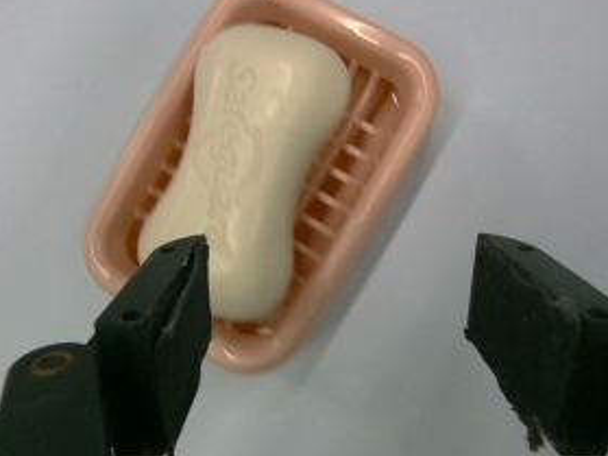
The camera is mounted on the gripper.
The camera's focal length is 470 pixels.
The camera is 182 mm above the tabletop.
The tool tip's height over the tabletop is 69 mm.
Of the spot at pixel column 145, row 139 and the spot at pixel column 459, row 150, the spot at pixel column 459, row 150 is lower.
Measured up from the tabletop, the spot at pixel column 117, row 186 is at 29 mm.
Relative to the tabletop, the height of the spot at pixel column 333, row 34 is 26 mm.
